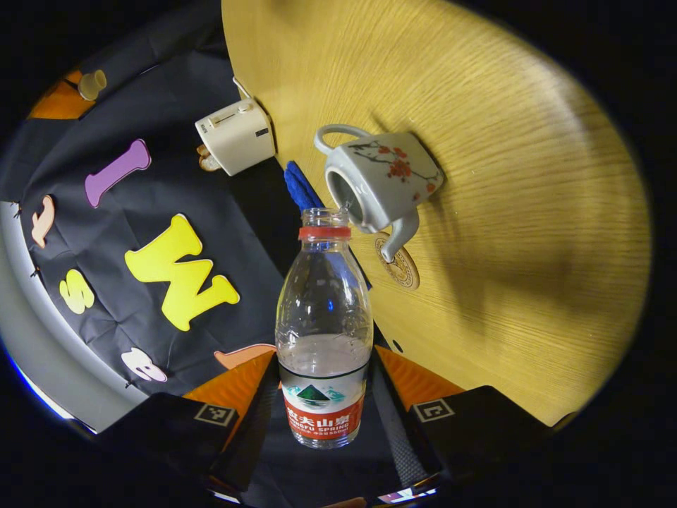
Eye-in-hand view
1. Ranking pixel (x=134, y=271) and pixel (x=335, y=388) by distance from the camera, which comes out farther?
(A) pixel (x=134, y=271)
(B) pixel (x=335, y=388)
(A) pixel (x=134, y=271)
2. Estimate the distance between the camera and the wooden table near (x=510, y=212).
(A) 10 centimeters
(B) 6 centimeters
(A) 10 centimeters
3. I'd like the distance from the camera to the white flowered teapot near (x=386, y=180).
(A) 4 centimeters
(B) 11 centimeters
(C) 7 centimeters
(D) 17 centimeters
(B) 11 centimeters
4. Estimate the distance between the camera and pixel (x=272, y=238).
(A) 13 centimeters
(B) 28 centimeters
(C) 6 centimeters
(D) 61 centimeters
(D) 61 centimeters
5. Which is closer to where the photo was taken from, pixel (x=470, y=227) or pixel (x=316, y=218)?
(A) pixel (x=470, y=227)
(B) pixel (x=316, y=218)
(B) pixel (x=316, y=218)
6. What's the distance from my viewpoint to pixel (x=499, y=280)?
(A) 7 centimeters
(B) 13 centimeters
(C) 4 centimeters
(B) 13 centimeters
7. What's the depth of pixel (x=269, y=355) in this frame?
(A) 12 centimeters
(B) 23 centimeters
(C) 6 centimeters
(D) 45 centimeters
(A) 12 centimeters
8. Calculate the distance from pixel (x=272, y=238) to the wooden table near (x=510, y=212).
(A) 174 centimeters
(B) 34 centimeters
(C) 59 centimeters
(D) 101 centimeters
(C) 59 centimeters
